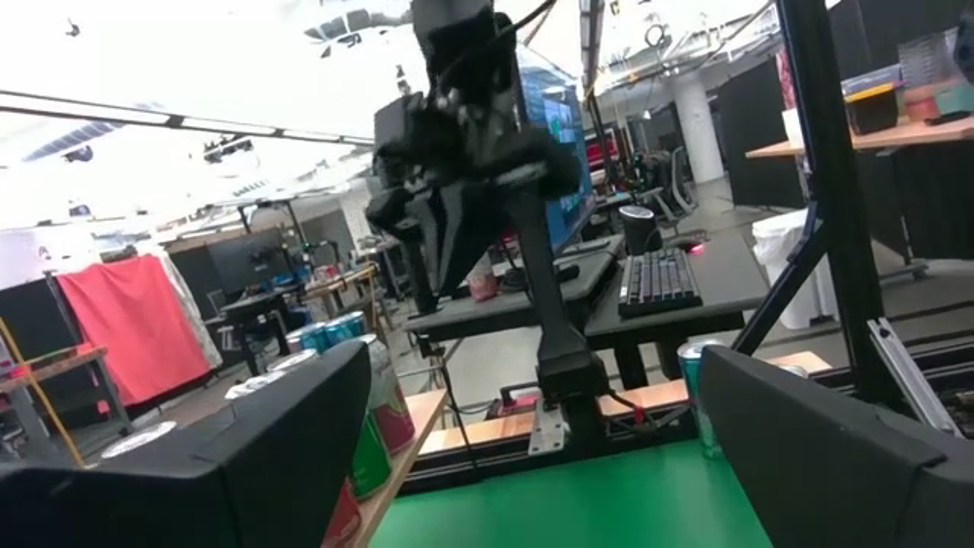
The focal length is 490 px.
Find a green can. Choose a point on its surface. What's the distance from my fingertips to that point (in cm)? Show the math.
Where the fingertips would meet: at (537, 364), depth ≈ 11.0 cm
Green can: at (370, 463), depth ≈ 44.9 cm
Forward = object depth − fingertip depth = 44.9 − 11.0 = 33.9 cm
Right of the fingertips ≈ -12.1 cm
Down from the fingertips ≈ 15.0 cm
Straight-line distance = √(forward² + right² + down²) = √(33.9² + (-12.1)² + 15.0²) = 39.0 cm
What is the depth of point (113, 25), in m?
3.168
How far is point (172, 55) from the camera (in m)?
3.451
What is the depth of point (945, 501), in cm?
5.5
